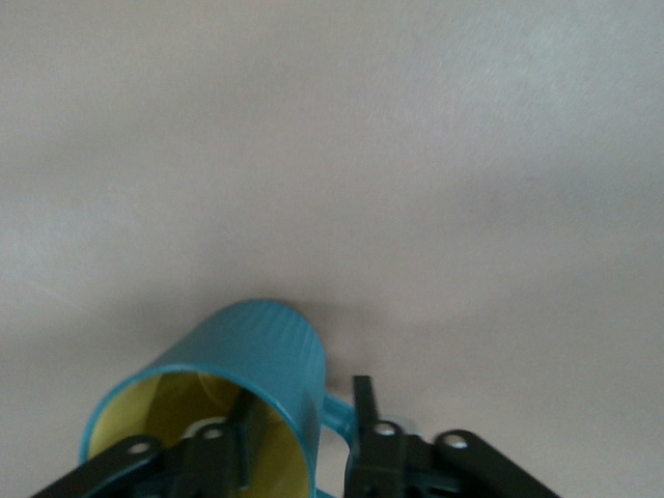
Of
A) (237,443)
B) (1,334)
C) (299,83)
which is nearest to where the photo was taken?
(237,443)

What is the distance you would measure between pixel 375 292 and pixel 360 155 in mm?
73

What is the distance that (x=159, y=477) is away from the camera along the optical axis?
0.344 feet

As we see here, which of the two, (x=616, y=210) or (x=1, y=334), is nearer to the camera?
(x=616, y=210)

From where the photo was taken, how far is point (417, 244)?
0.212m

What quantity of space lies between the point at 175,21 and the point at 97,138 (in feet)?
0.238

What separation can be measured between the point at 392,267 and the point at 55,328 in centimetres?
19.5

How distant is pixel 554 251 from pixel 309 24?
17.1 cm

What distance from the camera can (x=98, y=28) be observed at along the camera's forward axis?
19.9 cm

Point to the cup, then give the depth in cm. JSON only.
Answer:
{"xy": [265, 348], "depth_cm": 15.6}

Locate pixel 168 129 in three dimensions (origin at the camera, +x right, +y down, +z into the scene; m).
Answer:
(-0.085, -0.062, 0.205)

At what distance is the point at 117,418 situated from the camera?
147 mm

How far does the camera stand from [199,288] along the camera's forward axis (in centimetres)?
21.8

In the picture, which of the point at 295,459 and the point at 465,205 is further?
the point at 465,205

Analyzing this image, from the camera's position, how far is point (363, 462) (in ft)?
0.317

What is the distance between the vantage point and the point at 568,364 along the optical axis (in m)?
0.215

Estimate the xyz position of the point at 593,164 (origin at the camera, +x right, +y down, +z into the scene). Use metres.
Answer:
(0.131, -0.044, 0.201)

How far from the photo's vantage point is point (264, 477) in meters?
0.153
